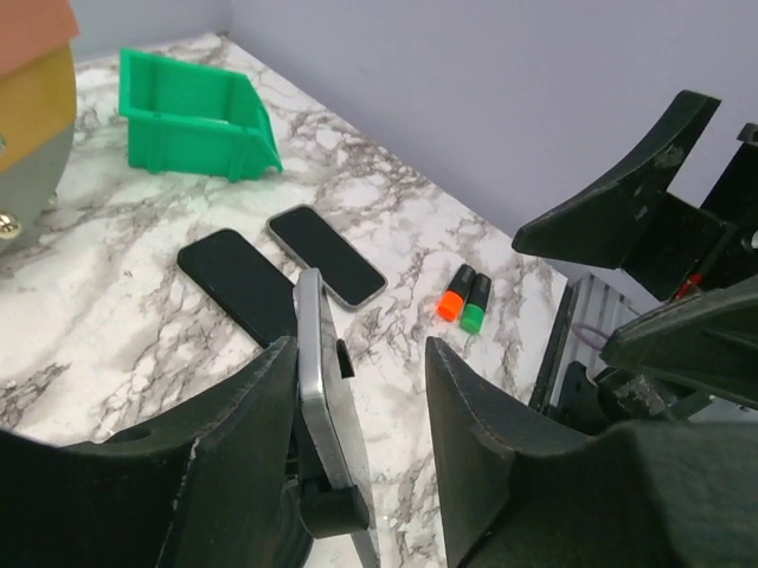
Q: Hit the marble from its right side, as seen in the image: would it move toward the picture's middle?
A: no
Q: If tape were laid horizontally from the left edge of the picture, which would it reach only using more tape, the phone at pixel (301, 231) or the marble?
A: the phone
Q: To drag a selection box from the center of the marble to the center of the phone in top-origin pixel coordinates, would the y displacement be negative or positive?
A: negative
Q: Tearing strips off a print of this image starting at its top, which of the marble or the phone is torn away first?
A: the phone
